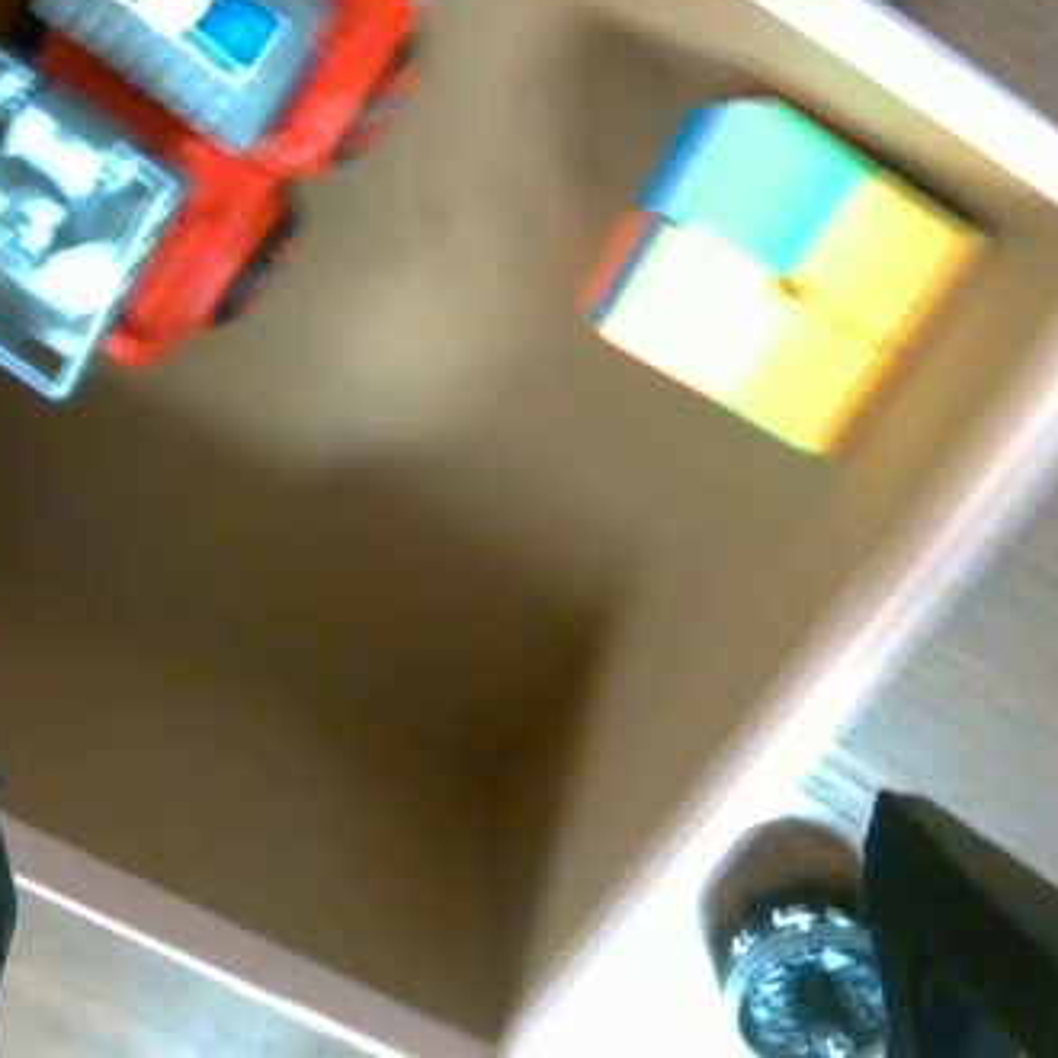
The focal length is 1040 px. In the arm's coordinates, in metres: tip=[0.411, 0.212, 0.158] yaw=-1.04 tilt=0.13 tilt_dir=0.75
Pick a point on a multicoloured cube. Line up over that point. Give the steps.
Multicoloured cube: at (787, 258)
Going straight down, the gripper lands at: (433, 416)
Gap right in the image ≈ 0.065 m
Gap up in the image ≈ 0.043 m
Image right, in the arm's axes = (cos(yaw), sin(yaw)) = (cos(-1.04), sin(-1.04)) = (0.506, -0.862)
Image up, in the arm's axes = (-sin(yaw), cos(yaw)) = (0.862, 0.506)
Move = gap right × image right + gap up × image up = 0.065 × (0.506, -0.862) + 0.043 × (0.862, 0.506) = (0.070, -0.034) m
Target = tip + move = (0.411, 0.212) + (0.070, -0.034) = (0.481, 0.178) m
Distance to move = √(0.070² + (-0.034)²) = 0.078 m
Lined up to begin with (within 0.02 m)? 0.078 ≥ 0.02, so no
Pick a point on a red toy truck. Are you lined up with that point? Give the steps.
Red toy truck: at (94, 219)
Going straight down, the gripper lands at: (433, 416)
Gap right in the image ≈ -0.055 m
Gap up in the image ≈ 0.051 m
Image right, in the arm's axes = (cos(yaw), sin(yaw)) = (cos(-1.04), sin(-1.04)) = (0.506, -0.862)
Image up, in the arm's axes = (-sin(yaw), cos(yaw)) = (0.862, 0.506)
Move = gap right × image right + gap up × image up = -0.055 × (0.506, -0.862) + 0.051 × (0.862, 0.506) = (0.016, 0.073) m
Target = tip + move = (0.411, 0.212) + (0.016, 0.073) = (0.427, 0.285) m
Distance to move = √(0.016² + 0.073²) = 0.075 m
Lined up (within 0.02 m)? 0.075 ≥ 0.02, so no
